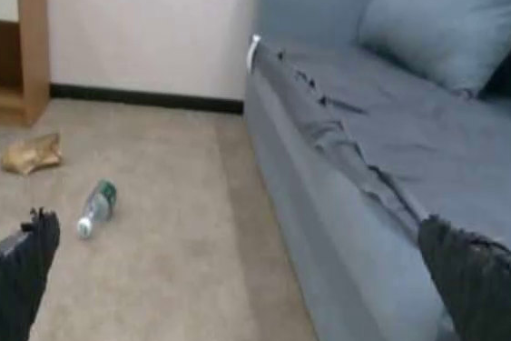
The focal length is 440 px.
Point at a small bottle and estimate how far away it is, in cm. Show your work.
Pixel: (103, 199)
Opposite edges: (87, 238), (109, 182)
Span in the image = sqrt((109 - 87)^2 + (238 - 182)^2) = 60 px
True span: about 14.3 cm
Distance from the camera = focal length * true span / span in the image = 440 * 14.3 / 60 = 104.9 cm
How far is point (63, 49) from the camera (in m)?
1.789
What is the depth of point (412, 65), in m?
1.279
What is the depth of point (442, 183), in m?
0.639
